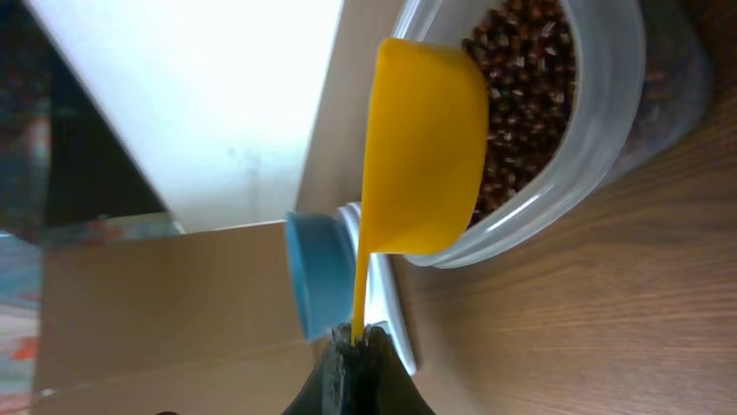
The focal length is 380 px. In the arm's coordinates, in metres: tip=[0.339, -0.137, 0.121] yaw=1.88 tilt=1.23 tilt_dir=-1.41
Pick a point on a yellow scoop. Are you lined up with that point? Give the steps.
Yellow scoop: pixel (428, 114)
Spot straight below the gripper: (705, 267)
Offset right in the image ≈ -0.013 m
Offset up in the image ≈ 0.056 m
Image right, in the arm's axes = (cos(yaw), sin(yaw)) = (cos(1.88), sin(1.88)) = (-0.304, 0.953)
Image up, in the arm's axes = (-sin(yaw), cos(yaw)) = (-0.953, -0.304)
Move = offset right * image right + offset up * image up = -0.013 * (-0.304, 0.953) + 0.056 * (-0.953, -0.304) = (-0.049, -0.029) m
Target = tip + move = (0.339, -0.137) + (-0.049, -0.029) = (0.290, -0.166) m
Distance to move = sqrt((-0.049)^2 + (-0.029)^2) = 0.057 m
Lined up (within 0.02 m)? 0.057 >= 0.02, so no
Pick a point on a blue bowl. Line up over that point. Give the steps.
Blue bowl: pixel (318, 240)
Spot straight below the gripper: (705, 267)
Offset right in the image ≈ -0.318 m
Offset up in the image ≈ -0.100 m (measured parallel to the ground, though from here the point appears above the landing spot)
Image right, in the arm's axes = (cos(yaw), sin(yaw)) = (cos(1.88), sin(1.88)) = (-0.304, 0.953)
Image up, in the arm's axes = (-sin(yaw), cos(yaw)) = (-0.953, -0.304)
Move = offset right * image right + offset up * image up = -0.318 * (-0.304, 0.953) + (-0.100) * (-0.953, -0.304) = (0.192, -0.273) m
Target = tip + move = (0.339, -0.137) + (0.192, -0.273) = (0.531, -0.410) m
Distance to move = sqrt(0.192^2 + (-0.273)^2) = 0.334 m
Lined up before the move (within 0.02 m)? 0.334 >= 0.02, so no
